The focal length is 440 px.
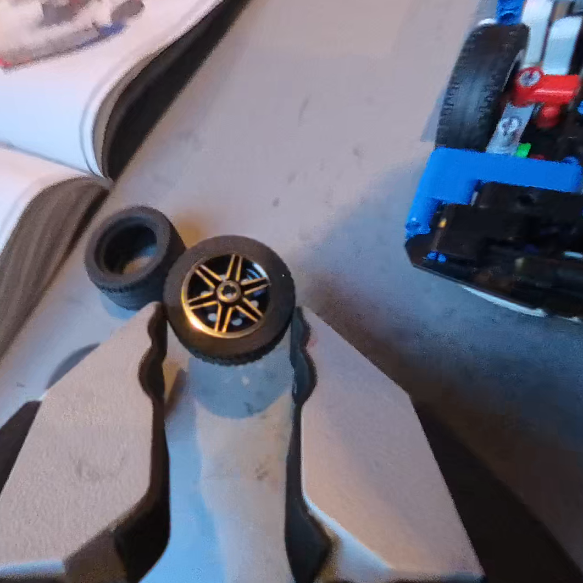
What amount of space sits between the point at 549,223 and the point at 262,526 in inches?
4.96

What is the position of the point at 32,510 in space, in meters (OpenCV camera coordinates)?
(-0.041, 0.035, 0.061)

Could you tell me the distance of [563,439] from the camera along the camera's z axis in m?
0.147

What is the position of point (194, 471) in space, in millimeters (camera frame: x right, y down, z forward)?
(-38, 69, 157)

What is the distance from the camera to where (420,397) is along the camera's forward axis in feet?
0.525

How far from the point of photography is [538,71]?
152mm

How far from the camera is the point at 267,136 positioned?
0.770 ft

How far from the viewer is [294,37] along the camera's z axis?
266 millimetres

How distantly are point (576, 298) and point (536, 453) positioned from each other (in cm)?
5.3

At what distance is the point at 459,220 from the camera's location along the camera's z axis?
136 mm

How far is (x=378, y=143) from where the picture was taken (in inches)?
8.65

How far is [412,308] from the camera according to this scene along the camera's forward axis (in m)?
0.177

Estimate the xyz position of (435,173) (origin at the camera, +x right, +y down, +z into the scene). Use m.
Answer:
(0.040, -0.032, 0.142)

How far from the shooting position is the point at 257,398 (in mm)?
168
